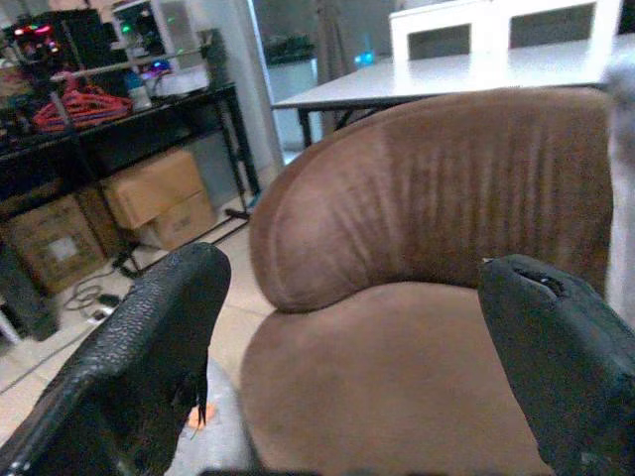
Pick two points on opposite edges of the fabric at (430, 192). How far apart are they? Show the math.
Physical span ≈ 38.1 cm
Opposite edges: (424, 100), (436, 282)
Span in pixels = sqrt((436 - 424)^2 + (282 - 100)^2) = 182 px
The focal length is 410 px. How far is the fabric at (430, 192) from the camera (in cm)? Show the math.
Distance from the camera = focal length * physical span / span in pixels = 410 * 38.1 / 182 = 85.8 cm
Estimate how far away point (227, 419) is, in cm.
65.5
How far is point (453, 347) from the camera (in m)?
0.66
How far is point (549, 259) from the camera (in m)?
0.70
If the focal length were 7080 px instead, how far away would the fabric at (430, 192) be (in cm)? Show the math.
Distance from the camera = focal length * physical span / span in pixels = 7080 * 38.1 / 182 = 1482.1 cm
